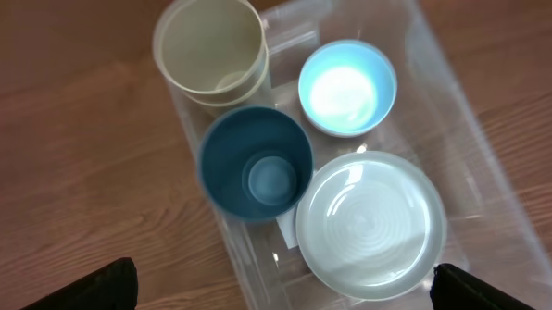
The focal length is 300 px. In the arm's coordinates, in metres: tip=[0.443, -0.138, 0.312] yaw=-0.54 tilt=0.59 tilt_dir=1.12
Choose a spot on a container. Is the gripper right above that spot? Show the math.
Container: pixel (508, 213)
Going straight down, the gripper lands at: (299, 223)
Offset right in the image ≈ 0.285 m
Offset up in the image ≈ 0.015 m
Image right, in the arm's axes = (cos(yaw), sin(yaw)) = (cos(-0.54), sin(-0.54)) = (0.858, -0.514)
Image up, in the arm's axes = (-sin(yaw), cos(yaw)) = (0.514, 0.858)
Move = offset right × image right + offset up × image up = 0.285 × (0.858, -0.514) + 0.015 × (0.514, 0.858) = (0.252, -0.134) m
New position = tip + move = (0.443, -0.138) + (0.252, -0.134) = (0.695, -0.272) m
Length of the move = √(0.252² + (-0.134)²) = 0.285 m
Lined up (within 0.02 m)? 0.285 ≥ 0.02, so no
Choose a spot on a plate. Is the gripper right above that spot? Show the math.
Plate: pixel (370, 227)
Going straight down, the gripper lands at: (299, 223)
Offset right in the image ≈ 0.094 m
Offset up in the image ≈ -0.004 m
Image right, in the arm's axes = (cos(yaw), sin(yaw)) = (cos(-0.54), sin(-0.54)) = (0.858, -0.514)
Image up, in the arm's axes = (-sin(yaw), cos(yaw)) = (0.514, 0.858)
Move = offset right × image right + offset up × image up = 0.094 × (0.858, -0.514) + (-0.004) × (0.514, 0.858) = (0.079, -0.052) m
New position = tip + move = (0.443, -0.138) + (0.079, -0.052) = (0.522, -0.190) m
Length of the move = √(0.079² + (-0.052)²) = 0.095 m
Lined up (within 0.02 m)? 0.095 ≥ 0.02, so no
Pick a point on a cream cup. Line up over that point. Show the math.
Cream cup: pixel (212, 46)
Going straight down, the gripper lands at: (299, 223)
Offset right in the image ≈ -0.090 m
Offset up in the image ≈ 0.185 m
Image right, in the arm's axes = (cos(yaw), sin(yaw)) = (cos(-0.54), sin(-0.54)) = (0.858, -0.514)
Image up, in the arm's axes = (-sin(yaw), cos(yaw)) = (0.514, 0.858)
Move = offset right × image right + offset up × image up = -0.090 × (0.858, -0.514) + 0.185 × (0.514, 0.858) = (0.018, 0.205) m
New position = tip + move = (0.443, -0.138) + (0.018, 0.205) = (0.461, 0.067) m
Length of the move = √(0.018² + 0.205²) = 0.206 m
Lined up to begin with (within 0.02 m)? 0.206 ≥ 0.02, so no
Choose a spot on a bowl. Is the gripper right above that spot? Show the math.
Bowl: pixel (346, 85)
Going straight down, the gripper lands at: (299, 223)
Offset right in the image ≈ 0.062 m
Offset up in the image ≈ 0.183 m
Image right, in the arm's axes = (cos(yaw), sin(yaw)) = (cos(-0.54), sin(-0.54)) = (0.858, -0.514)
Image up, in the arm's axes = (-sin(yaw), cos(yaw)) = (0.514, 0.858)
Move = offset right × image right + offset up × image up = 0.062 × (0.858, -0.514) + 0.183 × (0.514, 0.858) = (0.147, 0.125) m
New position = tip + move = (0.443, -0.138) + (0.147, 0.125) = (0.590, -0.013) m
Length of the move = √(0.147² + 0.125²) = 0.193 m
Lined up (within 0.02 m)? 0.193 ≥ 0.02, so no
